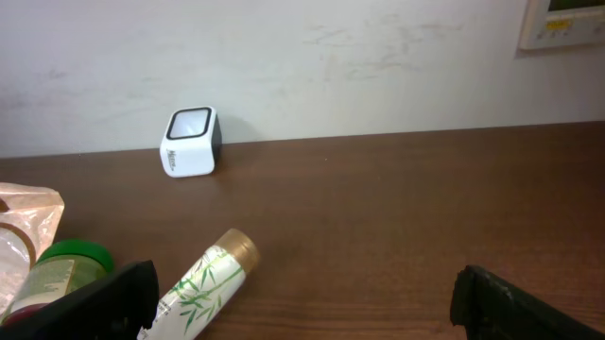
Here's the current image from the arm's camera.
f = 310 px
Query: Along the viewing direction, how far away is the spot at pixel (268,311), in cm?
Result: Close to 28.7 cm.
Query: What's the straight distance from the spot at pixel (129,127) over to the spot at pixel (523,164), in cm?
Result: Around 74.2 cm.
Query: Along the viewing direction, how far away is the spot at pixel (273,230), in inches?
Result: Its depth is about 15.3 in.
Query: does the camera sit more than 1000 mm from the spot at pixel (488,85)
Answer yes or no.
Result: No.
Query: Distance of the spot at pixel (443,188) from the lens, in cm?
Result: The depth is 43.3 cm.
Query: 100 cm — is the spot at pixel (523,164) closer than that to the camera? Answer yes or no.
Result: Yes.
